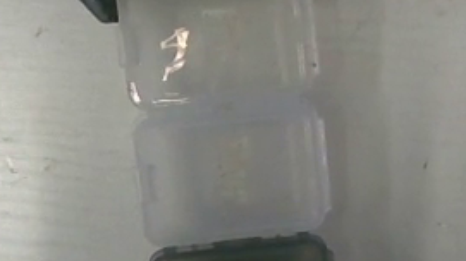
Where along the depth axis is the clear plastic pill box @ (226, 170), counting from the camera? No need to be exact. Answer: Approximately 14 cm
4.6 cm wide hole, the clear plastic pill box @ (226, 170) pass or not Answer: Yep
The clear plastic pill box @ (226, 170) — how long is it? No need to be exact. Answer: Approximately 4 cm
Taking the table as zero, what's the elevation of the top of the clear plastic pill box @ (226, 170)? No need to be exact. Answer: Approximately 2 cm
